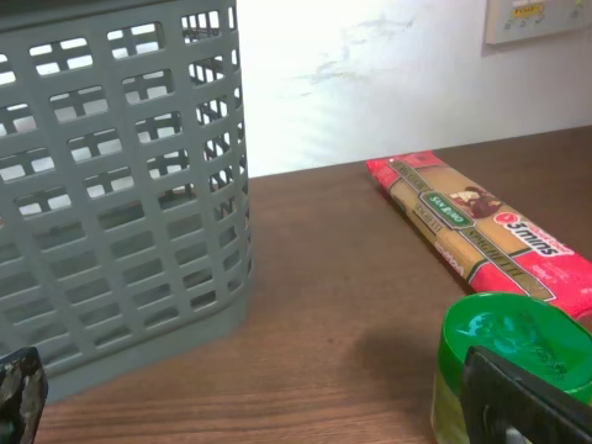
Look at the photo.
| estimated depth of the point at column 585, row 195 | 0.47 m |
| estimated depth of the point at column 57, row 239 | 0.22 m |
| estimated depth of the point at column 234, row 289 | 0.32 m |
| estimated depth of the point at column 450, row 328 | 0.21 m |
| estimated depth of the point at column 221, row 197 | 0.27 m |
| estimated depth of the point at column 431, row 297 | 0.35 m |
